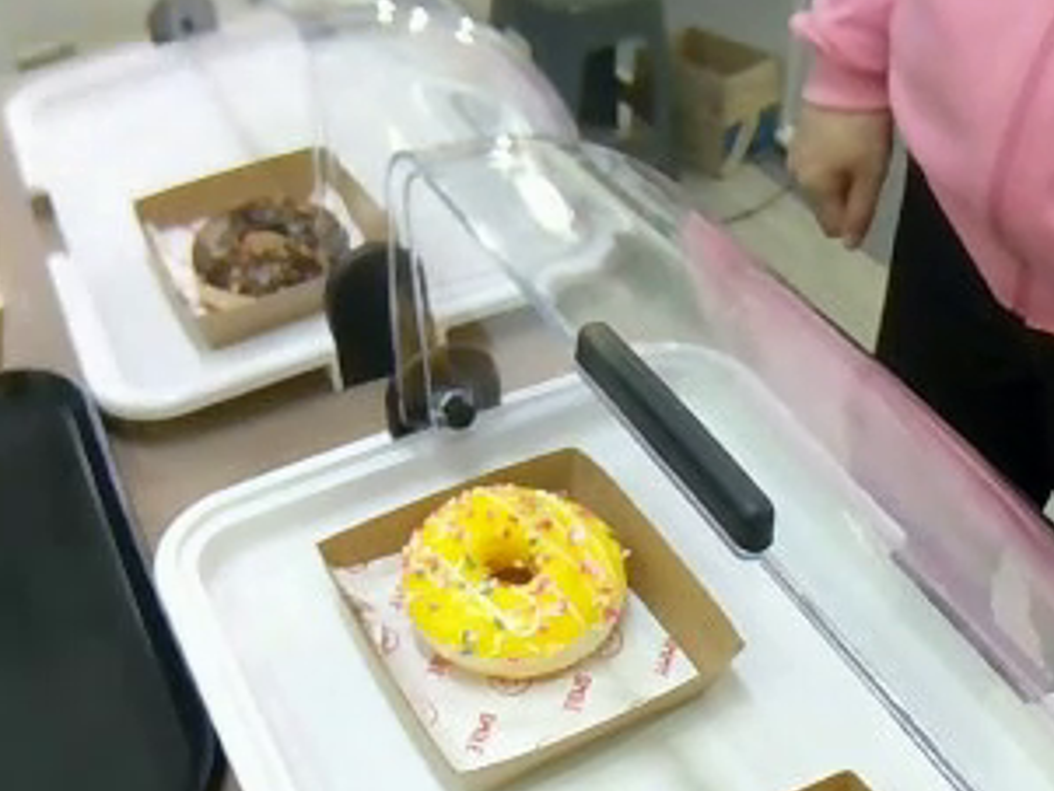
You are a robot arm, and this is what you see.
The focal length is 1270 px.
Relative to the camera, the yellow donut sits at a depth of 534 millimeters.
Side to side, the width of the yellow donut is about 91 millimeters.
